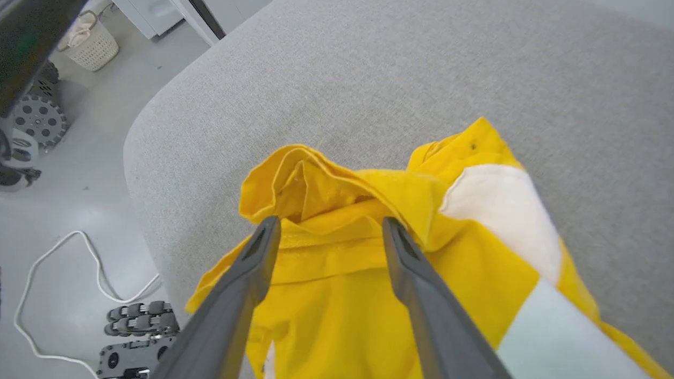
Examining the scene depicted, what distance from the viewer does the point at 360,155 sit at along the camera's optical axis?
19.4 centimetres

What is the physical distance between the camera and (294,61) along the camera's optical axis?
267mm

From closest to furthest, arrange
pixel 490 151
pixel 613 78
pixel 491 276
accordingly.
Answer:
pixel 491 276 → pixel 490 151 → pixel 613 78

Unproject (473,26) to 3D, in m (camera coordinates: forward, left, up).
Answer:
(0.236, -0.123, 0.147)

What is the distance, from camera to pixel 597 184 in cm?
15.0

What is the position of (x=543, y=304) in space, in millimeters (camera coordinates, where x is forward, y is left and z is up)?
(108, -85, -47)

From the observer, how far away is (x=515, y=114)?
0.597ft

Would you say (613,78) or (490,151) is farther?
(613,78)

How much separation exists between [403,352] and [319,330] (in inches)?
1.67

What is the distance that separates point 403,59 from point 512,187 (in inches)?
5.83

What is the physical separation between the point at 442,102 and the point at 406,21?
0.372ft

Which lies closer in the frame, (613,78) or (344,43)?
(613,78)

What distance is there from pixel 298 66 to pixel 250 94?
0.055 meters

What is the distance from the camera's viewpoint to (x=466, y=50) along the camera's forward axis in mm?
221

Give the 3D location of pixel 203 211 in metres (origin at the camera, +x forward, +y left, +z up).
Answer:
(0.224, 0.115, -0.018)

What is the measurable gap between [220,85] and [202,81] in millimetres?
36

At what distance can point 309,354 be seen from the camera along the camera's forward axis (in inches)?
5.21

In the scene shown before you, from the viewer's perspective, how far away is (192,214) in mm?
227

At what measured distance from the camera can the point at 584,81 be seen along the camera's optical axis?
0.609 feet

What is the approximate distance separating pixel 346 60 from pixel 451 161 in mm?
147

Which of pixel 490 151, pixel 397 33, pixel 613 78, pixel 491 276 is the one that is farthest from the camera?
pixel 397 33

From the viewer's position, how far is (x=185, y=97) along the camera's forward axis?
300 millimetres
